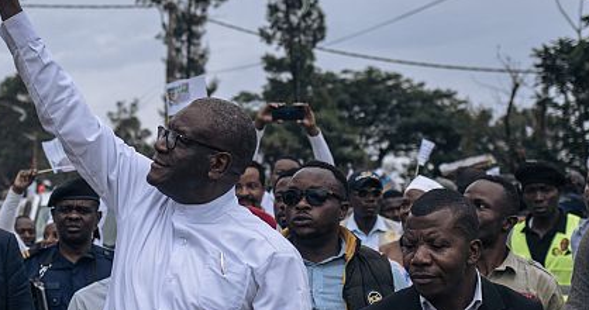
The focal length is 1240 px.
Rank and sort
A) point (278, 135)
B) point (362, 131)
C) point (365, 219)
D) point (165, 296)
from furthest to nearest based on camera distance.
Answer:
point (362, 131), point (278, 135), point (365, 219), point (165, 296)

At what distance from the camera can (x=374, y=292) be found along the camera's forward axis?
5.55 m

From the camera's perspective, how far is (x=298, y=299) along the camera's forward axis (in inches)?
161

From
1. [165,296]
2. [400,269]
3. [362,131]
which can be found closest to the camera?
[165,296]

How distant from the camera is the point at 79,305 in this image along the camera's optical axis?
5.34m

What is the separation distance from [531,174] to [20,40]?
4673mm

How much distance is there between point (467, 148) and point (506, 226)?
43.1 m

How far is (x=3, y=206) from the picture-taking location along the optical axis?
9300 millimetres

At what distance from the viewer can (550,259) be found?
8007 millimetres

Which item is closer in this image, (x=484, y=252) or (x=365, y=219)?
(x=484, y=252)

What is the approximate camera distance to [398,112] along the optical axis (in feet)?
189

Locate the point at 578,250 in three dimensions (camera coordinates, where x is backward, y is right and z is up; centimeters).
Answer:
(-342, 76, -26)

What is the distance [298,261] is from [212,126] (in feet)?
1.79

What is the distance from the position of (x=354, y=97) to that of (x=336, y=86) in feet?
5.67

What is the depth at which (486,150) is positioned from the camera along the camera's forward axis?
45459 millimetres

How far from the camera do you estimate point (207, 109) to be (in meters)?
4.28

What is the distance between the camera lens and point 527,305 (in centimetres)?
452

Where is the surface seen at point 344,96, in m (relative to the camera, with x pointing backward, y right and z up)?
(-55.68, 2.20, 2.61)

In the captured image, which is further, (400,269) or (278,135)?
(278,135)

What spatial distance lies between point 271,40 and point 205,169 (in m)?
29.8

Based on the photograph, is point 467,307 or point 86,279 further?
point 86,279

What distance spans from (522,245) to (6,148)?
64.8 meters

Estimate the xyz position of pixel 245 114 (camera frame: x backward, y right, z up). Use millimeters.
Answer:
(-4429, -175, 143)
